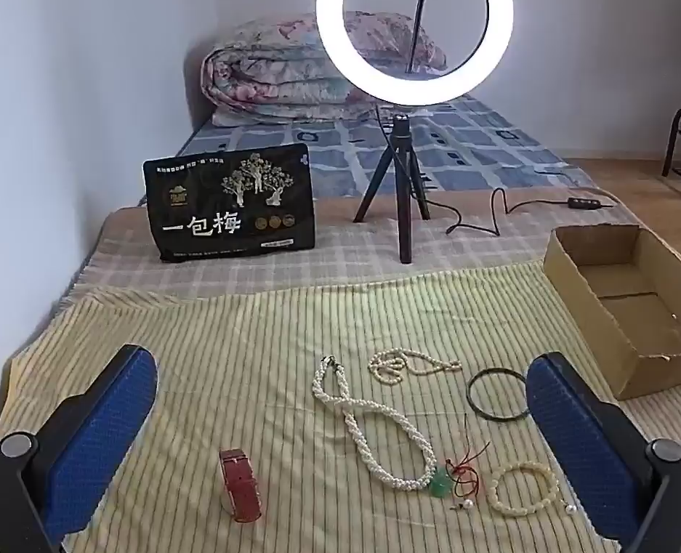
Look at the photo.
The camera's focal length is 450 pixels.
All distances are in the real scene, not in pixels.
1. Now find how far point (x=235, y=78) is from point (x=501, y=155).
Straight line: 78.9 centimetres.
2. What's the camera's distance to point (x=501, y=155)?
Looks like 105.2 centimetres.
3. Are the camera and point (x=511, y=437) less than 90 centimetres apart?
Yes.
